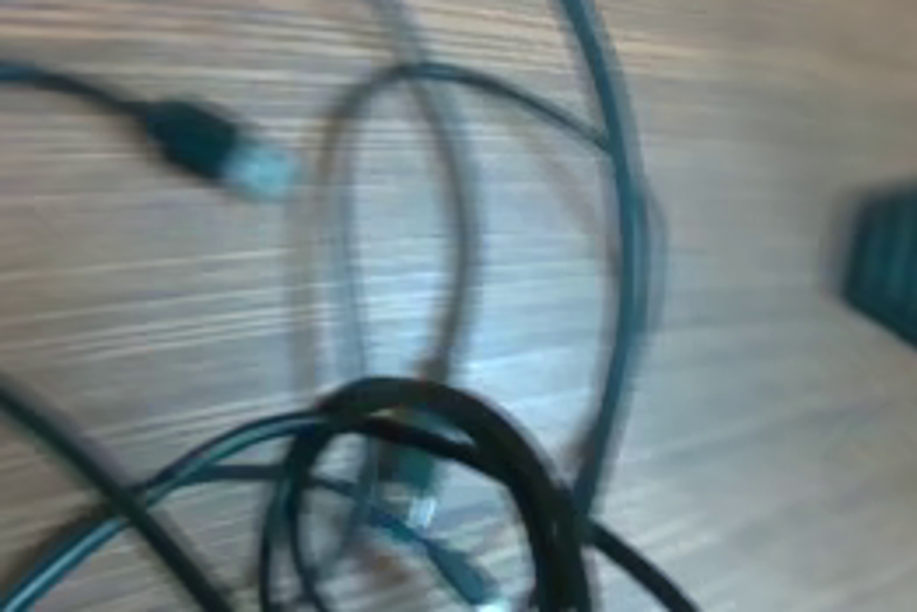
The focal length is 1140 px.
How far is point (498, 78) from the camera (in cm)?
31.6
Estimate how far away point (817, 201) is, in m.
0.433
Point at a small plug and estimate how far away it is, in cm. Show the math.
Pixel: (201, 138)
Opposite edges: (140, 110), (293, 186)
Span in the image = √((293 - 140)² + (186 - 110)²) = 171 px
True span ≈ 3.7 cm
Distance from the camera = focal length · true span / span in the image = 1140 · 3.7 / 171 = 24.7 cm
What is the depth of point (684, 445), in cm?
37.5
